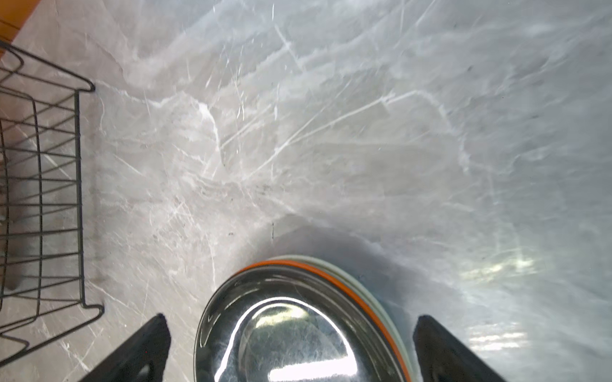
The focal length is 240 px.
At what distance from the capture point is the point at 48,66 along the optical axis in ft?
1.18

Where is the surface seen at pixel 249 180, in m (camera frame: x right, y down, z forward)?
(-0.051, -0.009, 0.215)

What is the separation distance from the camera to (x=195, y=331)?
0.773 feet

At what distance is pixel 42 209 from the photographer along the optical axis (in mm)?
355

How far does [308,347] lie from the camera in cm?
15.6

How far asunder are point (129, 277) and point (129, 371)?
264 millimetres

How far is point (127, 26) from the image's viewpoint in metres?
0.29

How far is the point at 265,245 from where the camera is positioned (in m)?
0.21

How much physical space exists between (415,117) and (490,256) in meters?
0.09

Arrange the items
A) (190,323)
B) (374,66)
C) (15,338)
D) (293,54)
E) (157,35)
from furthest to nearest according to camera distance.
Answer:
(15,338) → (157,35) → (190,323) → (293,54) → (374,66)

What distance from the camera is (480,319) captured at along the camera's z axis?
15.1 centimetres

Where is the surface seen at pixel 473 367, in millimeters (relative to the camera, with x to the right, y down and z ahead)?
(47, 47, 71)

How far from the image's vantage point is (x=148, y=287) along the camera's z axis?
0.26 m

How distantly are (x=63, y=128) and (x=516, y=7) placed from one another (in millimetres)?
517

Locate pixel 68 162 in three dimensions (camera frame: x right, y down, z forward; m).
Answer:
(-0.340, -0.039, 0.330)

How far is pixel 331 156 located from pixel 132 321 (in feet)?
0.95

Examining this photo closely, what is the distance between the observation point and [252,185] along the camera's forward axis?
21.3 centimetres

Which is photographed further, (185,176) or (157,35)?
(157,35)

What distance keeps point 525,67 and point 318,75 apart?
127mm

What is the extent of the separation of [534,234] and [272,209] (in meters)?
0.17

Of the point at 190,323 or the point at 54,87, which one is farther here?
the point at 54,87

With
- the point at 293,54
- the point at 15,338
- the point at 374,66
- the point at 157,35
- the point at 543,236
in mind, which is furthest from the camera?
the point at 15,338

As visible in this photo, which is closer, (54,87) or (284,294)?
(284,294)
